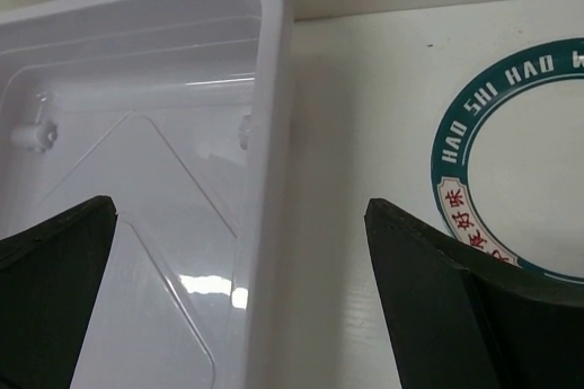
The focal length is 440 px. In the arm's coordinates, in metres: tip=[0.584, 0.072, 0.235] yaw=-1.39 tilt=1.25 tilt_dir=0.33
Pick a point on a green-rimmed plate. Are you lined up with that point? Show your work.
Green-rimmed plate: pixel (528, 166)
Spot straight below the gripper: (364, 264)
Gap right in the picture: about 0.116 m
Gap up in the picture: about 0.059 m
Picture right, in the arm's axes = (cos(yaw), sin(yaw)) = (cos(-1.39), sin(-1.39)) = (0.180, -0.984)
Picture up, in the arm's axes = (-sin(yaw), cos(yaw)) = (0.984, 0.180)
Move = gap right * picture right + gap up * picture up = 0.116 * (0.180, -0.984) + 0.059 * (0.984, 0.180) = (0.079, -0.104) m
Target = tip + move = (0.584, 0.072) + (0.079, -0.104) = (0.663, -0.032) m
Distance to move = sqrt(0.079^2 + (-0.104)^2) = 0.131 m
Lined up (within 0.02 m)? 0.131 >= 0.02, so no
